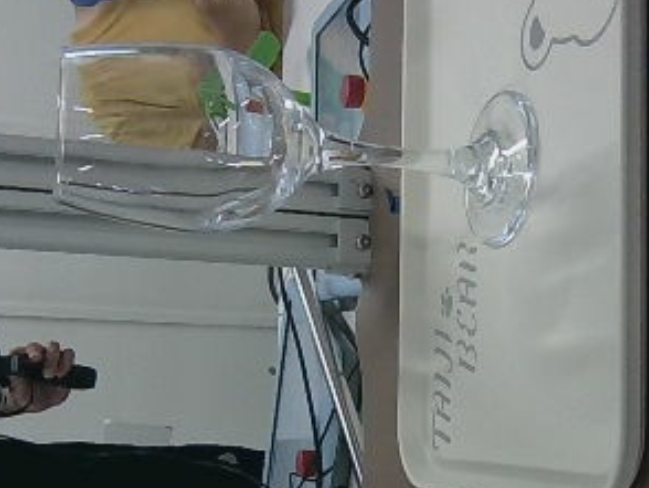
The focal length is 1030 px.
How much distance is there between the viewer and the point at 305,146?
43.2 centimetres

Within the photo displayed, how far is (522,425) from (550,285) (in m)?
0.062

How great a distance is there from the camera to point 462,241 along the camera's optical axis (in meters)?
0.510

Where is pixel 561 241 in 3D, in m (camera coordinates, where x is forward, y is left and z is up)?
(0.414, -0.096, 0.001)

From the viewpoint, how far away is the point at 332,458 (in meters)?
0.980

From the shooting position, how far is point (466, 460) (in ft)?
1.591

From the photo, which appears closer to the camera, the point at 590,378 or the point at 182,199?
the point at 590,378

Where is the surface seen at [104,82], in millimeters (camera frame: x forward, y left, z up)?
(408, 84, 61)

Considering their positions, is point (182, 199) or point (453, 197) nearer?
point (182, 199)

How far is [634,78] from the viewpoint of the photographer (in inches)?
14.17

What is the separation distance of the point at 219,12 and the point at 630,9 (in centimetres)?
103.7

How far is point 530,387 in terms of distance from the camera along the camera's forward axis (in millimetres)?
428

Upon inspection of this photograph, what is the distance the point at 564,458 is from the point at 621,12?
0.167 metres

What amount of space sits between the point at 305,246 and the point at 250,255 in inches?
1.36

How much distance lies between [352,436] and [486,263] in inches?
17.52

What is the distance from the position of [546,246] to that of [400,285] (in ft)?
0.467

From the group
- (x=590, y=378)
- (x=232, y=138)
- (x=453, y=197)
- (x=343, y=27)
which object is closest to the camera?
(x=590, y=378)

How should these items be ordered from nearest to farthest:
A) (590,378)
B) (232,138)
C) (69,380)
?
(590,378) → (232,138) → (69,380)

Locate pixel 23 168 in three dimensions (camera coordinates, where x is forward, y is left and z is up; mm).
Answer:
(590, 168, 41)

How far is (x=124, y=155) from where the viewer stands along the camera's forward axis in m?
0.413

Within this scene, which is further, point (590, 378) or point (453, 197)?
point (453, 197)

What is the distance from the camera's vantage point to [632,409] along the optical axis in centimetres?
34.1

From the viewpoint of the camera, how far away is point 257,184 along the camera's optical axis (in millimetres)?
428
